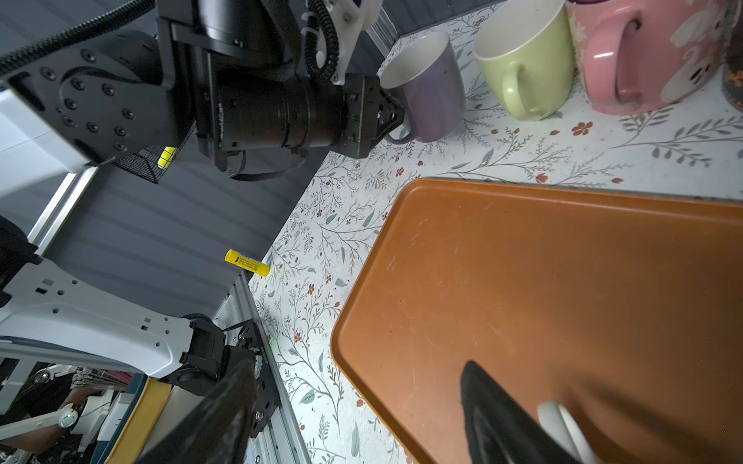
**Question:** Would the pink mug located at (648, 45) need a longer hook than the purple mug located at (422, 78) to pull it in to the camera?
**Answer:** No

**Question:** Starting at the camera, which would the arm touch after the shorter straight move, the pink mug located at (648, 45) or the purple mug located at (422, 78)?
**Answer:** The pink mug

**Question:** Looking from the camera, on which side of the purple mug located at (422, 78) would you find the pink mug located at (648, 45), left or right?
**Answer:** Right

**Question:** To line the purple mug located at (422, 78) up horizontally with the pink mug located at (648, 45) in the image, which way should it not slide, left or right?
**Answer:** Left

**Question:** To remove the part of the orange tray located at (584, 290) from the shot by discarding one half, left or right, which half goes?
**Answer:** Right

